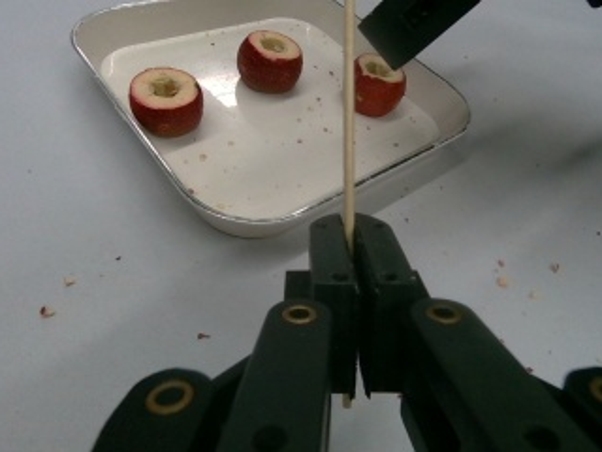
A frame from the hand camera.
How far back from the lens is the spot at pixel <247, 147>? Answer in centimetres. The depth is 17.7 centimetres.
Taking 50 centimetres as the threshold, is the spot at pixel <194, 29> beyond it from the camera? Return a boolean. False
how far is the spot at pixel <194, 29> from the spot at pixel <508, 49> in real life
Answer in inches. Approximately 8.7 inches.
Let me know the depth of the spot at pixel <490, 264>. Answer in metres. Estimated at 0.164 metres.
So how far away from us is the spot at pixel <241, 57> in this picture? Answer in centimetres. 19.3 centimetres, roughly.
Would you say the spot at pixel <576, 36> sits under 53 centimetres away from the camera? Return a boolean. True
